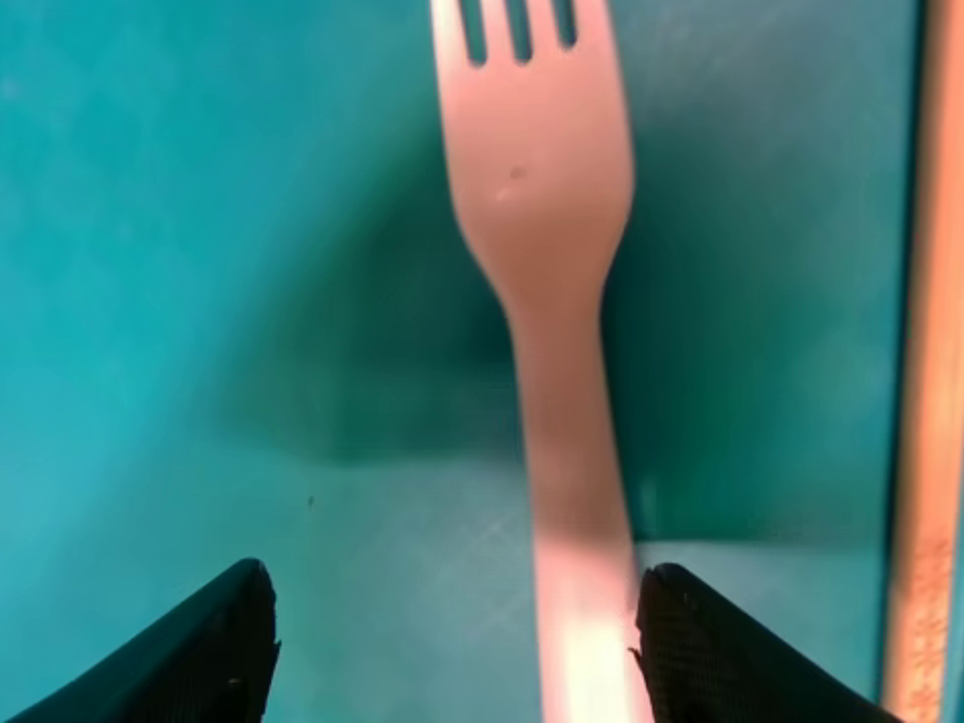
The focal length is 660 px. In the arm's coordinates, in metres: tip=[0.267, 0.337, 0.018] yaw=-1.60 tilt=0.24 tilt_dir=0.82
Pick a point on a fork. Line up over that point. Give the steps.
Fork: pixel (553, 298)
Spot straight below the gripper: (477, 524)
Offset right in the picture ≈ 0.012 m
Offset up in the picture ≈ 0.040 m
Picture right, in the arm's axes = (cos(yaw), sin(yaw)) = (cos(-1.60), sin(-1.60)) = (-0.029, -1.000)
Picture up, in the arm's axes = (-sin(yaw), cos(yaw)) = (1.000, -0.029)
Move = offset right × picture right + offset up × picture up = 0.012 × (-0.029, -1.000) + 0.040 × (1.000, -0.029) = (0.040, -0.013) m
Goal = tip + move = (0.267, 0.337) + (0.040, -0.013) = (0.307, 0.324) m
Length of the move = √(0.040² + (-0.013)²) = 0.042 m
Lined up to begin with (within 0.02 m)? 0.042 ≥ 0.02, so no
